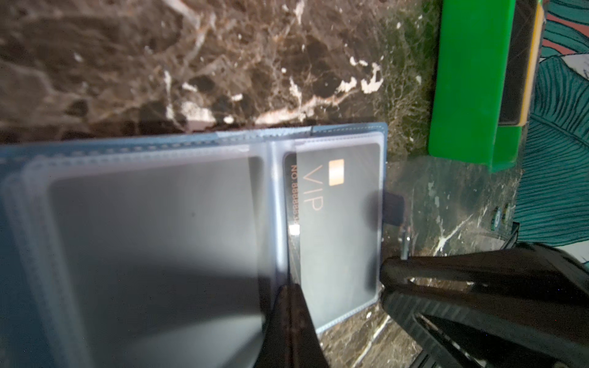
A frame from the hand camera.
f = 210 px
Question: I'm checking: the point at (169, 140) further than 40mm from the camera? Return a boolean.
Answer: True

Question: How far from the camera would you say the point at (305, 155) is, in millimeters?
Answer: The depth is 88mm.

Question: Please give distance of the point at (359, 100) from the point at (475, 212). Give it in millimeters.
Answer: Around 285mm.

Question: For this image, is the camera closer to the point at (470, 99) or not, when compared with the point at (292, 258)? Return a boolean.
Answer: False

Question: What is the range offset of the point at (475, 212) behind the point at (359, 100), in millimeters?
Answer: The point at (475, 212) is farther by 165mm.

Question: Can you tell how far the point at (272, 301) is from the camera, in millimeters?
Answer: Close to 88mm.

